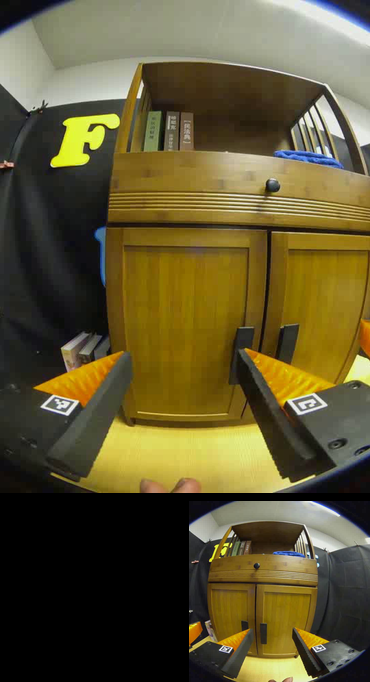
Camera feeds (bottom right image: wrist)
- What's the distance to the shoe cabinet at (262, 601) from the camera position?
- 34.5 cm
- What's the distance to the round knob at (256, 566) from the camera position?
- 32.6 cm
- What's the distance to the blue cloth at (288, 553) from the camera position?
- 50.7 cm
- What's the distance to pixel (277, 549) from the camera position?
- 87.2 cm
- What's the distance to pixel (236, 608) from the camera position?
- 33.6 cm
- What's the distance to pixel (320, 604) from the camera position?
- 110.7 cm
